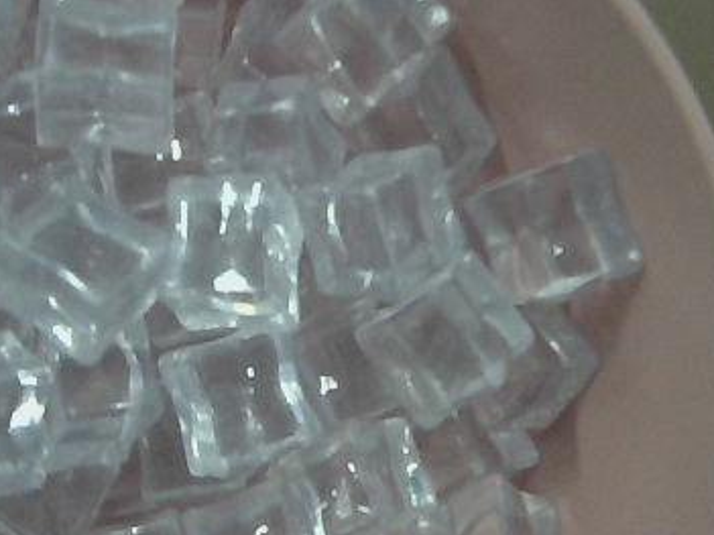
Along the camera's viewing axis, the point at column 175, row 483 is 19.2 cm out.
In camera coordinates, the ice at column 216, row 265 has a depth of 18.3 cm.
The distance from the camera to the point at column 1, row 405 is 17.7 cm.
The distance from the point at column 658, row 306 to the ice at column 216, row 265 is 8.7 cm.
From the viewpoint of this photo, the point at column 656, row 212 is 18.5 cm away.
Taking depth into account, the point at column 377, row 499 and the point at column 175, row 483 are 4.1 cm apart.
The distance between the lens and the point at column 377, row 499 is 19.5 cm.
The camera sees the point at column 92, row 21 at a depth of 17.7 cm.
